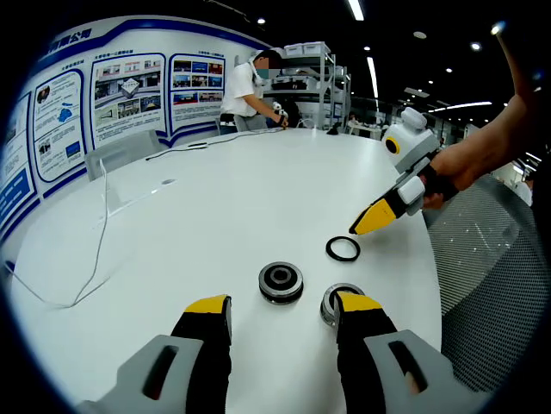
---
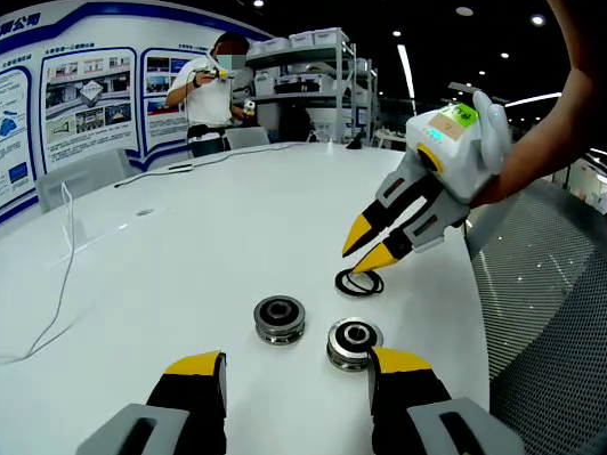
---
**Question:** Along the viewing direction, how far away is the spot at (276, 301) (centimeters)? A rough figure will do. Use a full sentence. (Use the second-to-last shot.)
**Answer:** The spot at (276, 301) is at a depth of 16 centimetres.

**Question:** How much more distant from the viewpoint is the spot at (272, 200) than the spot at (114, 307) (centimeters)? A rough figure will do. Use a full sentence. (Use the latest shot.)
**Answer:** The additional distance from the camera to the spot at (272, 200), beyond the spot at (114, 307), is 30 centimetres.

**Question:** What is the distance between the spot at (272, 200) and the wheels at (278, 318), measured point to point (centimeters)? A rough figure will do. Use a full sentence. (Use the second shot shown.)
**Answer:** The 3D distance between the spot at (272, 200) and the wheels at (278, 318) comes to 34 centimetres.

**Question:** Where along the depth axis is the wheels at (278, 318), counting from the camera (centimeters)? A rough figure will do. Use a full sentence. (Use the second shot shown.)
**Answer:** Looking through the camera, the wheels at (278, 318) is about 18 centimetres away.

